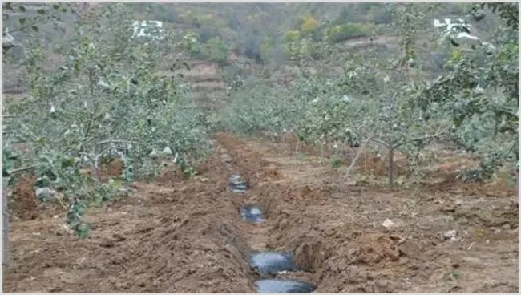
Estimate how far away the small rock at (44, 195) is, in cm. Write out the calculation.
Opposite edges: (35, 194), (56, 194)
Real size ≈ 14.0 cm
Size in pixels = 56 − 35 = 21 px
Focal length ≈ 710 px
Distance = focal length × real size / size in pixels = 710 × 14.0 / 21 = 473.3 cm
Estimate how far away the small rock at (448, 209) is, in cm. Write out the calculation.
Opposite edges: (440, 209), (455, 209)
Real size ≈ 22.8 cm
Size in pixels = 455 − 440 = 15 px
Distance = focal length × real size / size in pixels = 710 × 22.8 / 15 = 1079.2 cm
